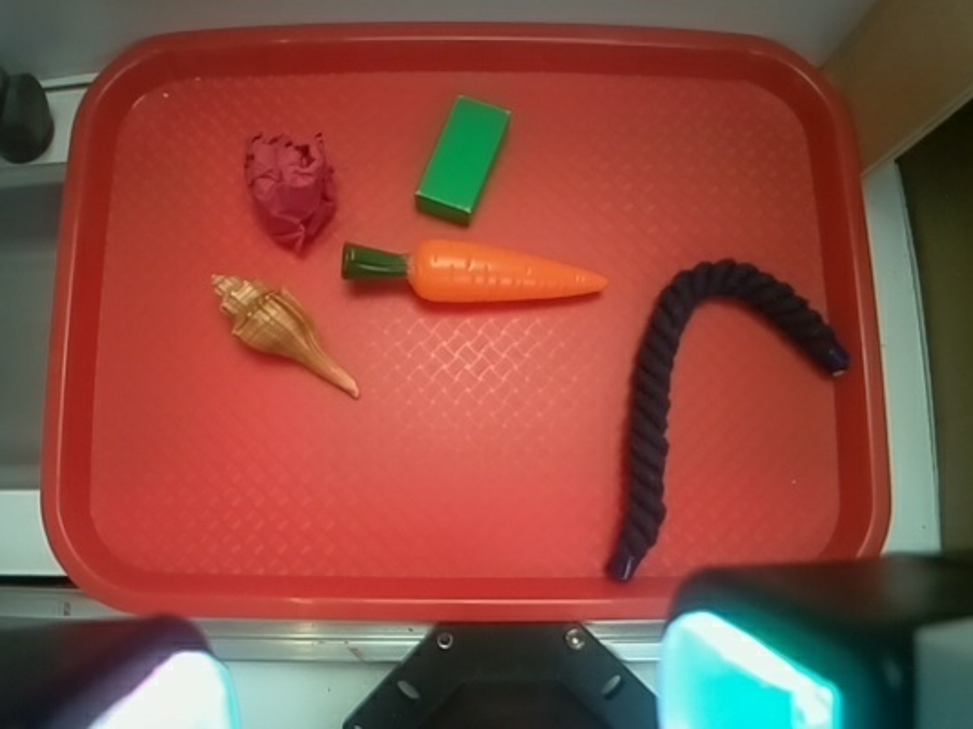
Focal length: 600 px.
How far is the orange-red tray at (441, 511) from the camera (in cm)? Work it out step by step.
Real size ~ 40.6 cm
Edge pixels: (53, 322), (875, 322)
Apparent size = 875 - 53 = 822 px
Distance from the camera = focal length * real size / apparent size = 600 * 40.6 / 822 = 29.6 cm
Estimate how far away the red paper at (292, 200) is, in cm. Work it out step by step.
Real size ~ 5.2 cm
Edge pixels: (283, 136), (300, 253)
Apparent size = sqrt((300 - 283)**2 + (253 - 136)**2) = 118 px
Distance from the camera = focal length * real size / apparent size = 600 * 5.2 / 118 = 26.4 cm
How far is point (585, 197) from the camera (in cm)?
30.3
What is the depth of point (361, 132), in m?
0.306
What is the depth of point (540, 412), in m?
0.290
